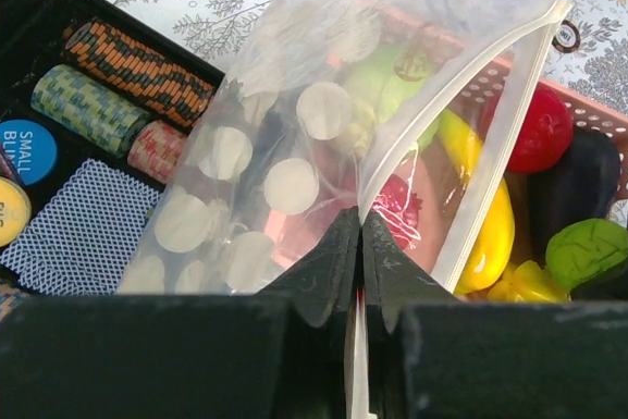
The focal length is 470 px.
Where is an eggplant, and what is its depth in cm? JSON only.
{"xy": [574, 189], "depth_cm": 39.3}
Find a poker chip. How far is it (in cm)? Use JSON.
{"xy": [71, 98], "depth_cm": 32.0}
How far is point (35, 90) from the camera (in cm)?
31.6
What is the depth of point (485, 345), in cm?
3.1
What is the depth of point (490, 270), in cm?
36.3
